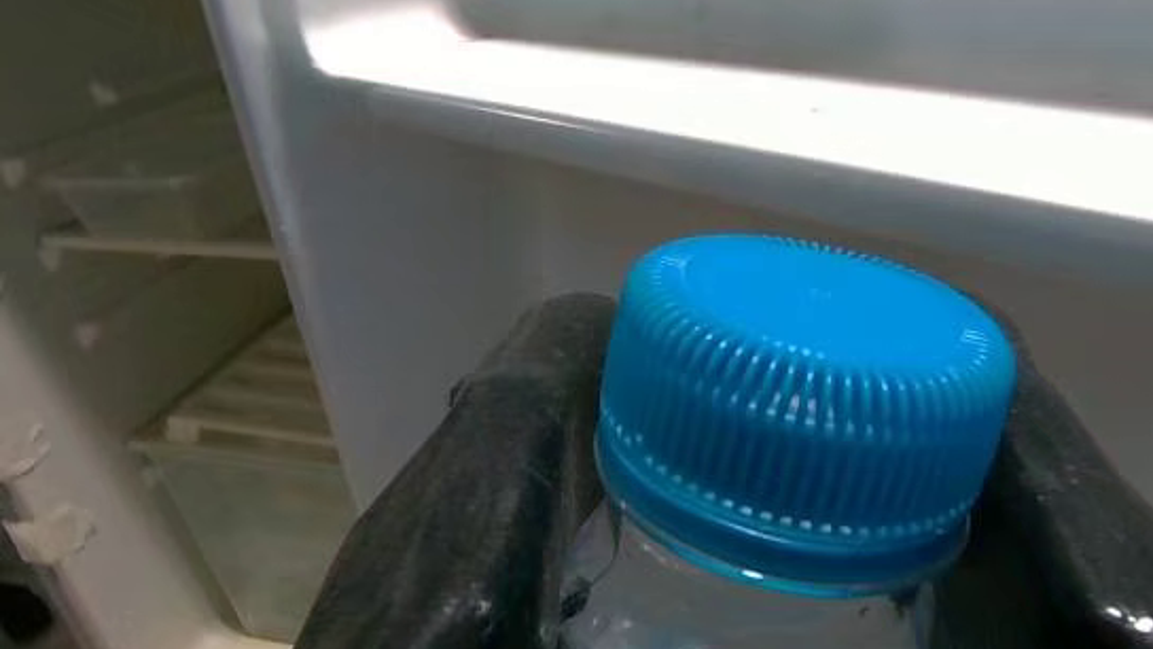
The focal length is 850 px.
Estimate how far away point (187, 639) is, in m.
0.755
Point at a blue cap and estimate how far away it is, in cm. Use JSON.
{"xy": [808, 395], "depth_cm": 5.8}
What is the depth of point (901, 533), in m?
0.061
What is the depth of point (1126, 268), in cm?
10.7
